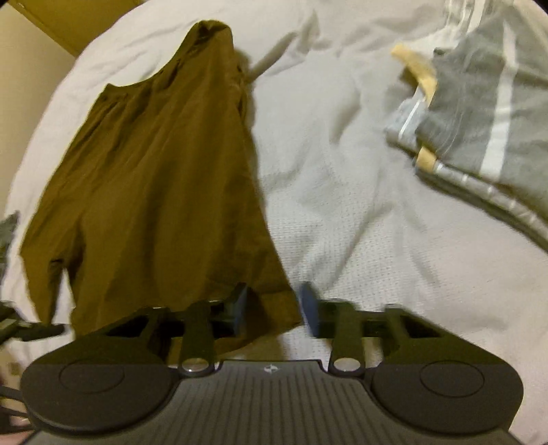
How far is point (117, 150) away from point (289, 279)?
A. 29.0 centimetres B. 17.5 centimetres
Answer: A
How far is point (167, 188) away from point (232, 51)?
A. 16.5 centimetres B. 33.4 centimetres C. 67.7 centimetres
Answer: A
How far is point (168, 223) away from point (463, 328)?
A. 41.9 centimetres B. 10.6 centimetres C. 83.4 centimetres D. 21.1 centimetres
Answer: D
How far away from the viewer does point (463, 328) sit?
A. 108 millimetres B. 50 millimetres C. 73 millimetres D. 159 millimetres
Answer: A
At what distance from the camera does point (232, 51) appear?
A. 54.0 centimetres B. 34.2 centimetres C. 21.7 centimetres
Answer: C
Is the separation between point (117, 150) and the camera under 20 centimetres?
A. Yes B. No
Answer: B
